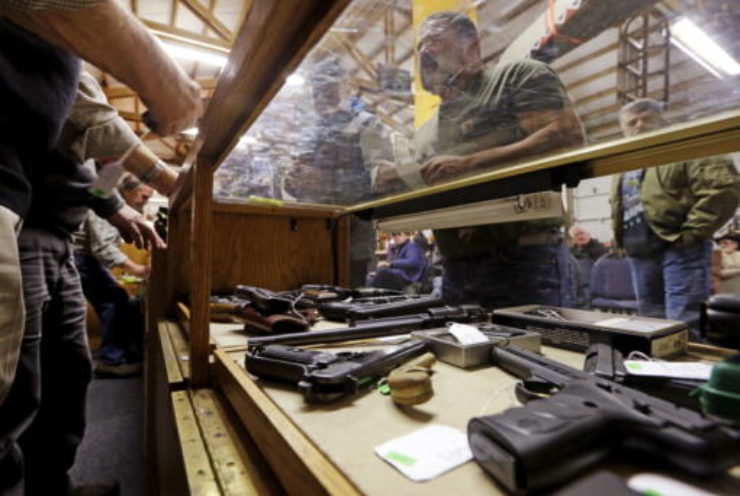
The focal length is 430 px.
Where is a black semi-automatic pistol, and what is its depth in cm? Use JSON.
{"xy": [327, 369], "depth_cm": 43.8}
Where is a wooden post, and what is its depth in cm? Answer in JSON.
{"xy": [199, 273], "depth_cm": 57.0}
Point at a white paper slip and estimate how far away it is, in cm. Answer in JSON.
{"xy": [427, 451], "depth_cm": 32.3}
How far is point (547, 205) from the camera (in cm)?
79.1
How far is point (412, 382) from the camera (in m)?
0.394
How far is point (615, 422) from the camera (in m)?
0.300
